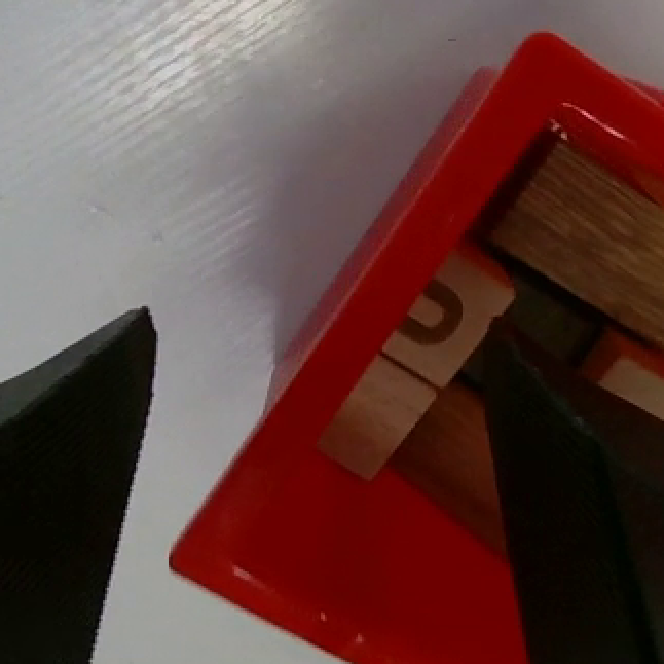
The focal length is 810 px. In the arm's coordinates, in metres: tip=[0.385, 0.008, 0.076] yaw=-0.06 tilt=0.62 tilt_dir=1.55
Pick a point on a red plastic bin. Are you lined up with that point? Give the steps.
Red plastic bin: pixel (346, 560)
Spot straight below the gripper: (314, 331)
Gap right in the picture ~ 0.006 m
Gap up in the picture ~ -0.055 m
Picture right, in the arm's axes = (cos(yaw), sin(yaw)) = (cos(-0.06), sin(-0.06)) = (0.998, -0.060)
Picture up, in the arm's axes = (-sin(yaw), cos(yaw)) = (0.060, 0.998)
Move = gap right * picture right + gap up * picture up = 0.006 * (0.998, -0.060) + (-0.055) * (0.060, 0.998) = (0.003, -0.055) m
Goal = tip + move = (0.385, 0.008) + (0.003, -0.055) = (0.388, -0.047) m
Length of the move = sqrt(0.003**2 + (-0.055)**2) = 0.055 m
Lined up (within 0.02 m)? 0.055 >= 0.02, so no
